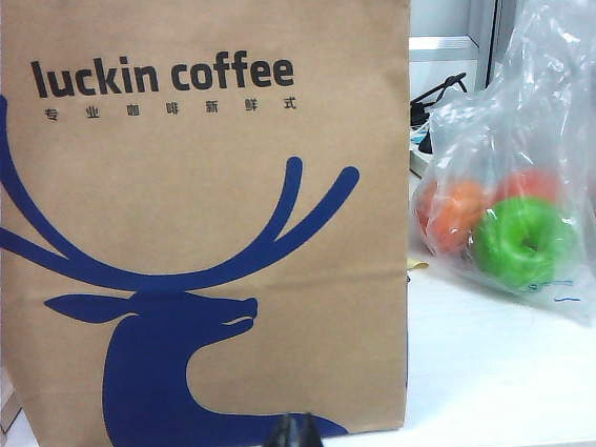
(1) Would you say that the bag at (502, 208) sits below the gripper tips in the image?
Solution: no
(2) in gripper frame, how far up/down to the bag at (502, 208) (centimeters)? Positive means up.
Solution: -10.3
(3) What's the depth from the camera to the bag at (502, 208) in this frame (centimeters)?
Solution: 38.4
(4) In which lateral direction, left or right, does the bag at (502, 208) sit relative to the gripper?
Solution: right
